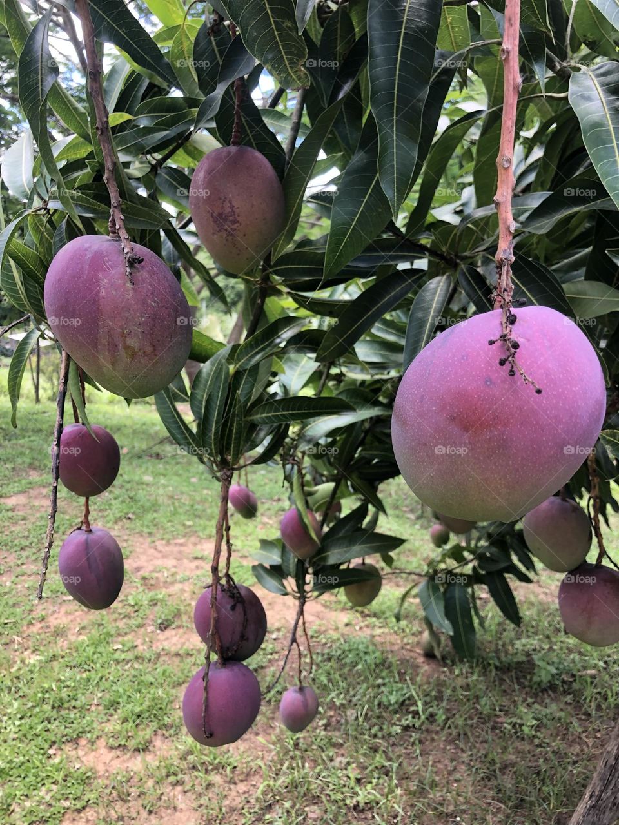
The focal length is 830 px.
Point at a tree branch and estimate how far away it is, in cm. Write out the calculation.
Location: (53, 468)
Endpoints: (39, 600), (66, 352)
Span in pixels = √((66 − 39)² + (600 − 352)²) = 249 px
Physical span ≈ 21.3 cm
Depth = focal length × physical span / span in pixels = 830 × 21.3 / 249 = 71.0 cm
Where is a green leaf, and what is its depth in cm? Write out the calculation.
Location: (35, 97)
Endpoints: (37, 20), (77, 222)
Span in pixels = √((77 − 37)² + (222 − 20)²) = 206 px
Physical span ≈ 17.3 cm
Depth = focal length × physical span / span in pixels = 830 × 17.3 / 206 = 69.7 cm
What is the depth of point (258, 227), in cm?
83.2
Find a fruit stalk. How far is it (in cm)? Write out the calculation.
Location: (213, 592)
Endpoints: (206, 736), (225, 468)
Span in pixels = √((225 − 206)² + (736 − 468)²) = 269 px
Physical span ≈ 29.4 cm
Depth = focal length × physical span / span in pixels = 830 × 29.4 / 269 = 90.7 cm
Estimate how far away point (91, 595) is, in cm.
104.5
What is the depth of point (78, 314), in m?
0.684
